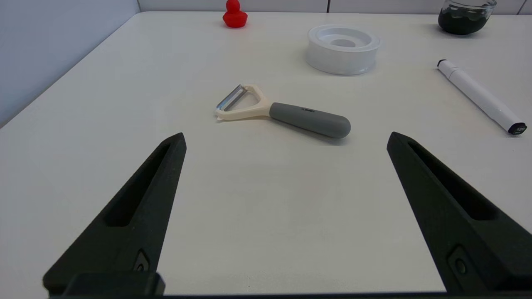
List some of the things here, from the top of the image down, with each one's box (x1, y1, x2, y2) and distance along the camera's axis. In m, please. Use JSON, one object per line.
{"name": "glass of dark liquid", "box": [438, 0, 497, 35], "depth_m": 0.461}
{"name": "red toy figure", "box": [223, 0, 248, 28], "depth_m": 0.491}
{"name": "white tape roll", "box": [306, 25, 381, 75], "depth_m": 0.352}
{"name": "white marker", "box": [437, 59, 527, 135], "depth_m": 0.296}
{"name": "gray handled peeler", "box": [216, 85, 351, 138], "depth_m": 0.263}

